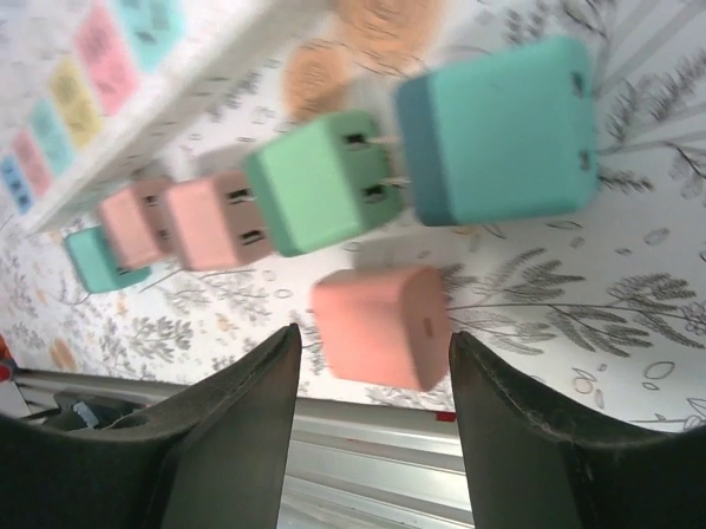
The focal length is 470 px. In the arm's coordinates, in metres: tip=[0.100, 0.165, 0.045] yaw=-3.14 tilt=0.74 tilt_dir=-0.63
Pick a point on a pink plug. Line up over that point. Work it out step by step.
Pink plug: pixel (380, 327)
Where the gripper would land: (388, 331)
Offset right in the image ≈ -0.003 m
Offset up in the image ≈ 0.001 m
Image right, in the arm's axes = (cos(yaw), sin(yaw)) = (cos(-3.14), sin(-3.14)) = (-1.000, -0.002)
Image up, in the arm's axes = (-sin(yaw), cos(yaw)) = (0.002, -1.000)
Move = offset right × image right + offset up × image up = -0.003 × (-1.000, -0.002) + 0.001 × (0.002, -1.000) = (0.003, -0.001) m
Target = tip + move = (0.100, 0.165) + (0.003, -0.001) = (0.103, 0.164) m
Length of the move = √(0.003² + (-0.001)²) = 0.003 m
Lined up before moving (within 0.02 m)? 0.003 < 0.02, so yes
